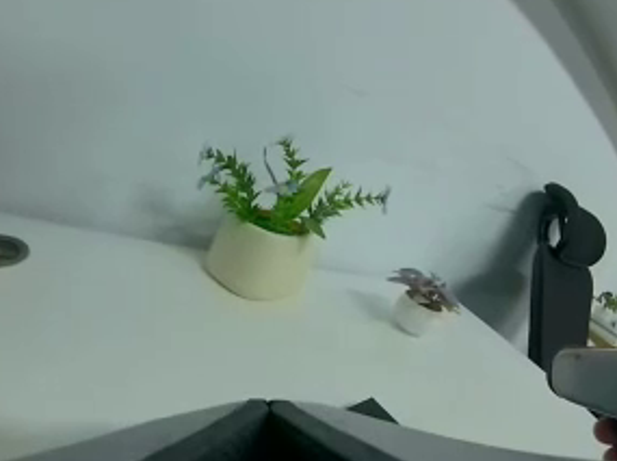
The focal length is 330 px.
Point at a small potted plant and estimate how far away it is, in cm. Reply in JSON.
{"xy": [263, 245], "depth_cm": 33.4}
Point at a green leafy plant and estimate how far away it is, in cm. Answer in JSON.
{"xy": [302, 204], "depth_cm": 37.0}
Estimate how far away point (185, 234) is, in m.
0.424
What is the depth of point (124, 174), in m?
0.370
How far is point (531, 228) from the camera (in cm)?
70.9
